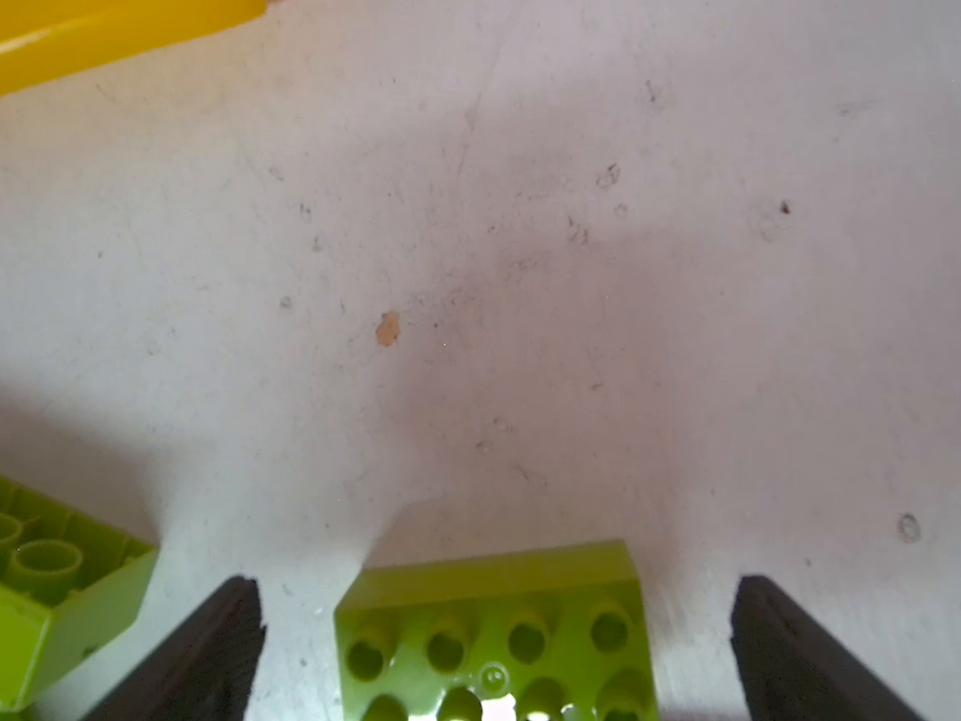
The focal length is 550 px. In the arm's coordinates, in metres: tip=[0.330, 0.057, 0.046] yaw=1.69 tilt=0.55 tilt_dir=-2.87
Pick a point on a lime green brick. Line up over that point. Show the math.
Lime green brick: at (492, 662)
Where the gripper would land: (499, 533)
Error right in the picture ~ 0.000 m
Error up in the picture ~ -0.017 m
Picture right, in the arm's axes = (cos(yaw), sin(yaw)) = (cos(1.69), sin(1.69)) = (-0.119, 0.993)
Picture up, in the arm's axes = (-sin(yaw), cos(yaw)) = (-0.993, -0.119)
Move = error right * picture right + error up * picture up = 0.000 * (-0.119, 0.993) + (-0.017) * (-0.993, -0.119) = (0.017, 0.002) m
New position = tip + move = (0.330, 0.057) + (0.017, 0.002) = (0.347, 0.059) m
Length of the move = sqrt(0.017**2 + 0.002**2) = 0.017 m
Lined up already (within 0.02 m)? 0.017 < 0.02, so yes
